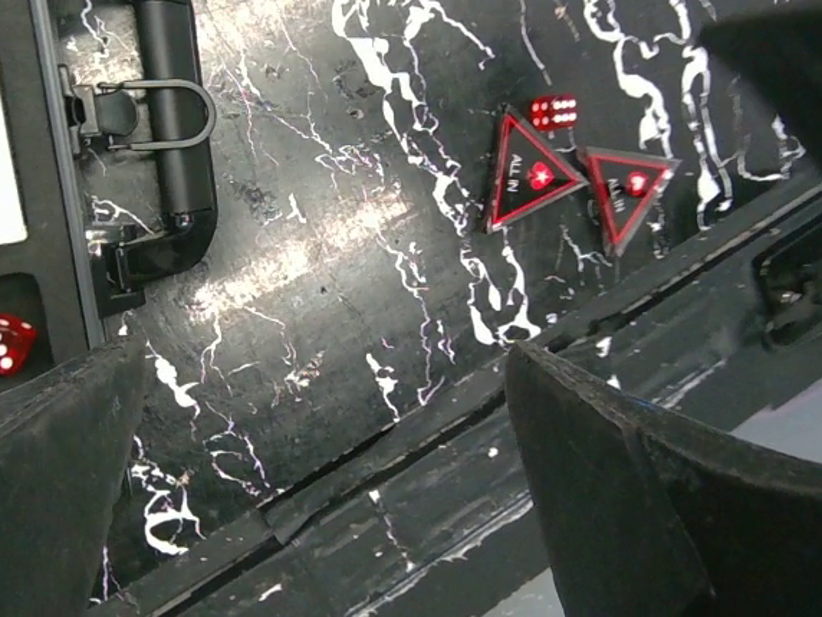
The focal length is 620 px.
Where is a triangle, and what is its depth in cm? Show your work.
Position in the image: (539, 179)
Edges: (488, 207), (545, 146)
Size in the image = √((545 − 488)² + (207 − 146)²) = 83 px
True size ≈ 4.7 cm
Depth = focal length × true size ÷ size in the image = 620 × 4.7 ÷ 83 = 35.1 cm
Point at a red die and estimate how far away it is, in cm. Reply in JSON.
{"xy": [6, 340], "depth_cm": 23.3}
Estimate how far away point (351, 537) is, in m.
0.354
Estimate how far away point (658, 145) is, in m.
0.373
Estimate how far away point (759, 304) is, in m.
0.422
